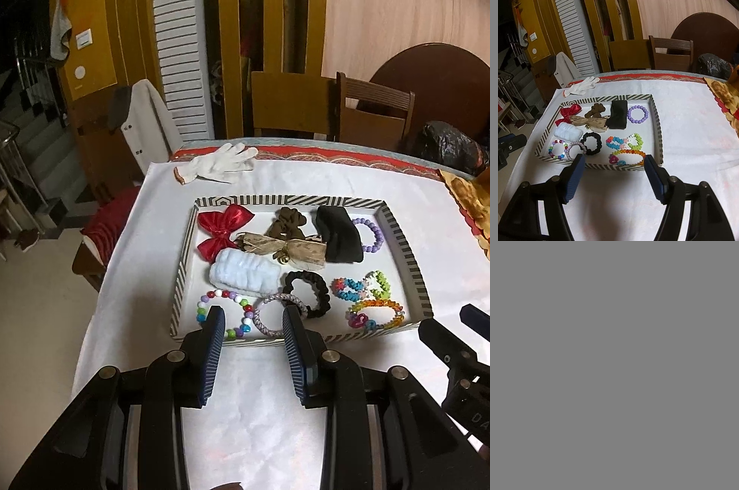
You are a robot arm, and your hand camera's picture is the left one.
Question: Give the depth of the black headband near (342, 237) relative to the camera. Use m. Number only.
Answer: 0.315

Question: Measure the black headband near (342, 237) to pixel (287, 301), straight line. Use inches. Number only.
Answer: 4.9

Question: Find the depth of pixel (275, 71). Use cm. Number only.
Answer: 76.9

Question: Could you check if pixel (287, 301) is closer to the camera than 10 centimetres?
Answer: No

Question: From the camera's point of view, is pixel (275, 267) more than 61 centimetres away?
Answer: No

